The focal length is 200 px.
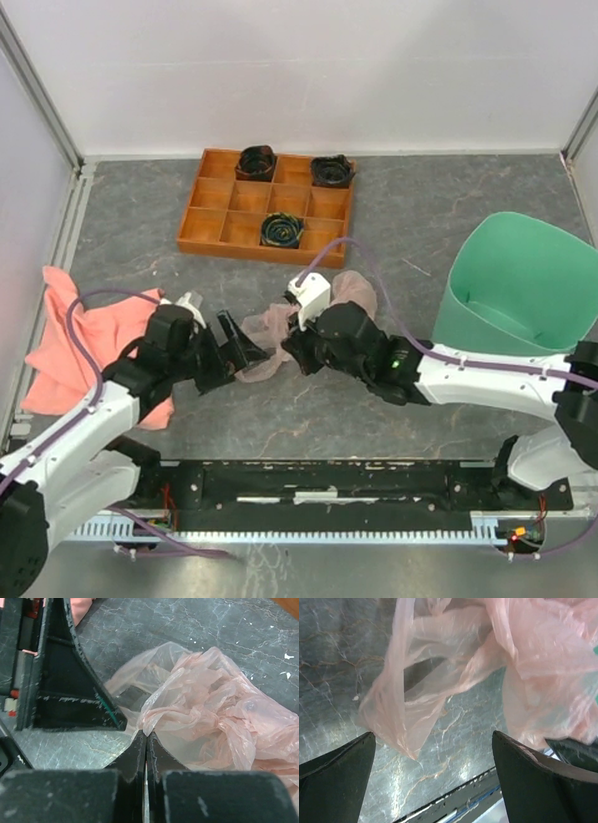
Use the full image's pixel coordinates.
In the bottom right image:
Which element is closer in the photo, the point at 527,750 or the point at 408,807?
the point at 527,750

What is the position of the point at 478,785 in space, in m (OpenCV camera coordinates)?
(0.054, 0.139, 0.378)

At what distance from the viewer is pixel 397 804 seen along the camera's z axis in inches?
9.16

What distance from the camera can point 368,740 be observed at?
12.9cm

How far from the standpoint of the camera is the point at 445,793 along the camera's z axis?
0.994 feet

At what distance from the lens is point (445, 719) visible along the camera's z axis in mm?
244

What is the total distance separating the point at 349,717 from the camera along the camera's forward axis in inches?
6.10

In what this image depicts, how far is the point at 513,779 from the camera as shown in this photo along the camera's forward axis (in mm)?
110

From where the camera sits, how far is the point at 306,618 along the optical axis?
0.377 ft

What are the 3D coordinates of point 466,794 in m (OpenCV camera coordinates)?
(0.031, 0.146, 0.356)

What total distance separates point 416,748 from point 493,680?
0.149m

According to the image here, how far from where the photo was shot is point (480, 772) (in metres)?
0.366

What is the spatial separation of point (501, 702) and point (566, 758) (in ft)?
0.595

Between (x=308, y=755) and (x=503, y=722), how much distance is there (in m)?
0.301

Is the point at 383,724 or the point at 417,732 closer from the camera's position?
the point at 383,724

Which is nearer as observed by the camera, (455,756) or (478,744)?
(455,756)

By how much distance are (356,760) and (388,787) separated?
0.388 feet
